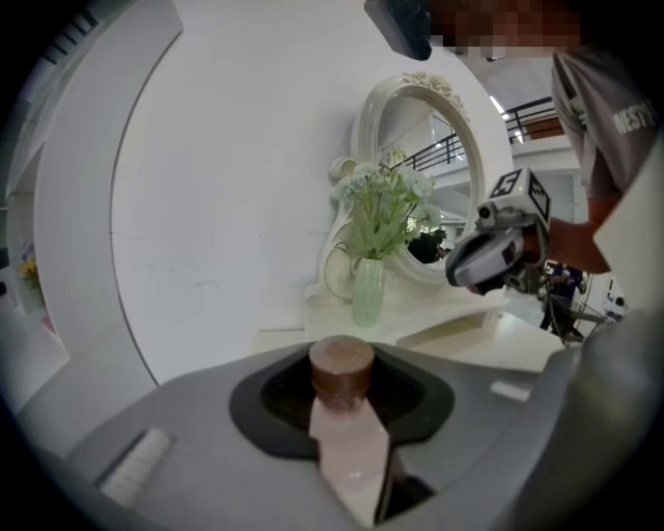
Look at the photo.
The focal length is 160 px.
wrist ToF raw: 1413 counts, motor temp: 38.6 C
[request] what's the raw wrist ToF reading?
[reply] 1413 counts
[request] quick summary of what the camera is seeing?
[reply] A gripper's view of a bottle with a round cap, with a vase of flowers and a mirror on a white dressing table behind it, and a person holding a handheld device on the right.
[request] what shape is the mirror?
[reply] The mirror is oval.
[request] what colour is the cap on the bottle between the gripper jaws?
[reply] The cap is brown.
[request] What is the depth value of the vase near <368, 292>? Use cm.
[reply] 26.6cm
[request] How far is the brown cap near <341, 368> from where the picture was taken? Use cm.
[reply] 7.6cm
